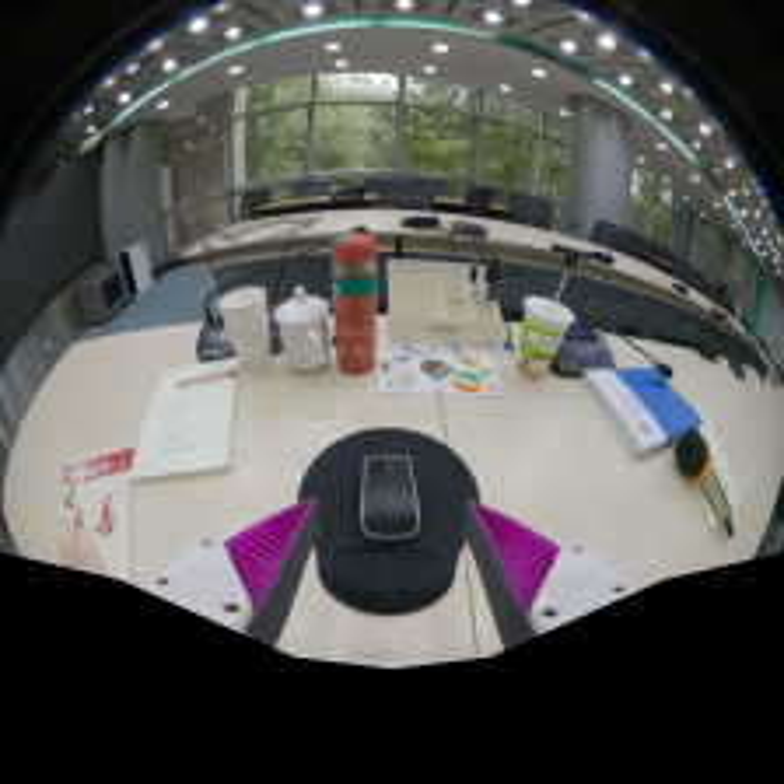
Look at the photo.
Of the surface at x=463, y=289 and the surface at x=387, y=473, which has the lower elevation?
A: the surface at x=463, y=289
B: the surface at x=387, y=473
B

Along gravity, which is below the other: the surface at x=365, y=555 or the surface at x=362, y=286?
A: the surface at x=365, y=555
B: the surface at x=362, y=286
A

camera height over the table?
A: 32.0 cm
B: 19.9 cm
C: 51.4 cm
A

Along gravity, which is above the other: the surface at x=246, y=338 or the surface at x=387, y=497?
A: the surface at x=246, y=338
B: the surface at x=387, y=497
A

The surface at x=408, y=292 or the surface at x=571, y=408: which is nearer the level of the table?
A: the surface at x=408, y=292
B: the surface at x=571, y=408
B

